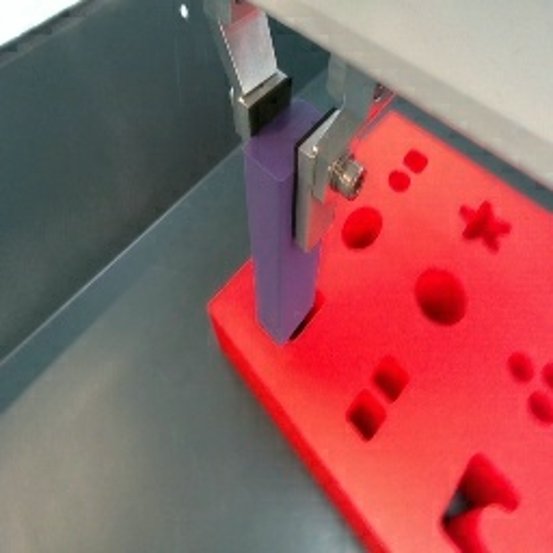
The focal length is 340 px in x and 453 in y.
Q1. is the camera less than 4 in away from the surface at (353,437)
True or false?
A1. False.

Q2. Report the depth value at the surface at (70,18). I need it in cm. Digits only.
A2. 25.0

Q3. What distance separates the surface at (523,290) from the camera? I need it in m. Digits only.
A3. 0.234

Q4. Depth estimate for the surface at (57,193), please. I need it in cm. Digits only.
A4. 27.8

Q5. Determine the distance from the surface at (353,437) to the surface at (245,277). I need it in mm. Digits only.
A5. 112

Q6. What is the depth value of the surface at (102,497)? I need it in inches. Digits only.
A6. 9.4

